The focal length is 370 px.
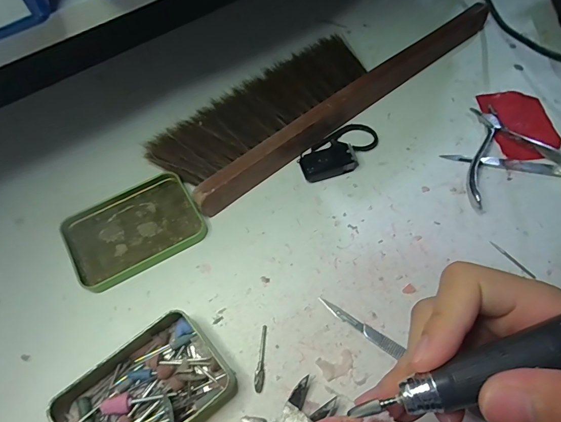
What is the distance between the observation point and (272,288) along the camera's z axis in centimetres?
27.8

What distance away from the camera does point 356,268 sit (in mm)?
281

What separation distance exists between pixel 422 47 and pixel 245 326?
32.2 cm

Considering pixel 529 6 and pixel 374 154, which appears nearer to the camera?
pixel 374 154

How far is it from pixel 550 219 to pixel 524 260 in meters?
0.049

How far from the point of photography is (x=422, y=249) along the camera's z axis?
28.4cm

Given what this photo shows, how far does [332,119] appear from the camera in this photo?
0.338m

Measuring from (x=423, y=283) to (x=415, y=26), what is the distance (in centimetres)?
30.2

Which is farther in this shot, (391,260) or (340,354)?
(391,260)

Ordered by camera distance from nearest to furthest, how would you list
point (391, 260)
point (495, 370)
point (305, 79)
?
point (495, 370), point (391, 260), point (305, 79)

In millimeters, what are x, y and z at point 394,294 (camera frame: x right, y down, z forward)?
(86, 63, 267)

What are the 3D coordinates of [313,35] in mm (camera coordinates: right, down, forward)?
(35, -178, 399)

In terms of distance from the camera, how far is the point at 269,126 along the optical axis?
1.075 ft

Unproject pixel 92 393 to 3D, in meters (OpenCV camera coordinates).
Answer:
(-0.121, 0.120, 0.246)

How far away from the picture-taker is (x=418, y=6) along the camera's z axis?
446 mm

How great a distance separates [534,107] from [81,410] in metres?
0.452

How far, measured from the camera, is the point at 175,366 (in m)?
0.243

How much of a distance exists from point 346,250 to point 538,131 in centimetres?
21.9

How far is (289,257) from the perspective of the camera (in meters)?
0.289

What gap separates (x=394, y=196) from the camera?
1.021 feet

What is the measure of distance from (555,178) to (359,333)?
22.4cm

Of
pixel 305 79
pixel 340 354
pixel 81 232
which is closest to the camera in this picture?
pixel 340 354

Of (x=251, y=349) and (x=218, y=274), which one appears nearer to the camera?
(x=251, y=349)
